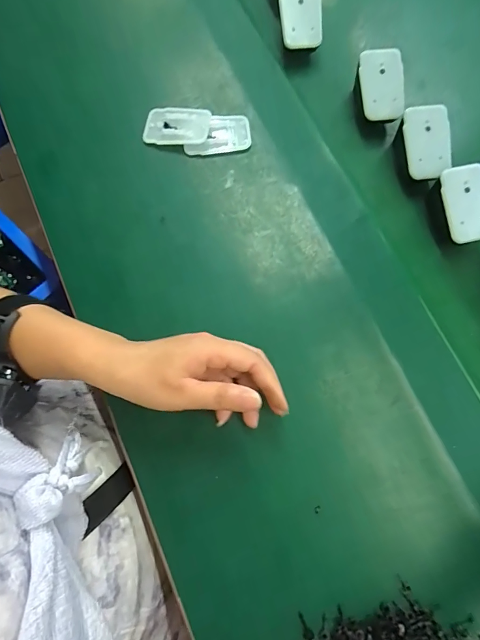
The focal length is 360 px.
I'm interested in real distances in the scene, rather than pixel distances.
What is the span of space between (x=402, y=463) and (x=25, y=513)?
0.276 meters

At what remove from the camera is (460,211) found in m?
0.331

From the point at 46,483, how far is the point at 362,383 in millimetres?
255

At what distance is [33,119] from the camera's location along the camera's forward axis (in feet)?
2.428

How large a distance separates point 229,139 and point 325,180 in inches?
4.26

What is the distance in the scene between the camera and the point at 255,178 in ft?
1.204

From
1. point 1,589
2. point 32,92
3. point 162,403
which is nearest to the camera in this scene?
point 1,589

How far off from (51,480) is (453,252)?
400 millimetres

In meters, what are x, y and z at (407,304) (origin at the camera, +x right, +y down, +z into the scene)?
(0.154, -0.014, 0.335)

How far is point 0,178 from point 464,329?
1326 millimetres

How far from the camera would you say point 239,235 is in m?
0.356

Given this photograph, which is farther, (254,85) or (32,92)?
(32,92)

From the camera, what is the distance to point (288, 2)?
1.253 ft

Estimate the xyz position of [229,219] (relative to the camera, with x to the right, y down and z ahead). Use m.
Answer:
(-0.010, -0.099, 0.359)

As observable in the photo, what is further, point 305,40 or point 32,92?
point 32,92

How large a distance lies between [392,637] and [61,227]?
17.32 inches

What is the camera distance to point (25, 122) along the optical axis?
738 mm

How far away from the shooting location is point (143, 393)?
0.256 metres

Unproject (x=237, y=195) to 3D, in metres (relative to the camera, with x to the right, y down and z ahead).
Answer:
(-0.002, -0.125, 0.363)

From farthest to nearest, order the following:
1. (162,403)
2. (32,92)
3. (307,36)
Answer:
(32,92) > (307,36) > (162,403)

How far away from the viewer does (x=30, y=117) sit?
734 mm

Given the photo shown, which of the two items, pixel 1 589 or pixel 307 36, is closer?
pixel 1 589

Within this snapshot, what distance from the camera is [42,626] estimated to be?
0.606 feet
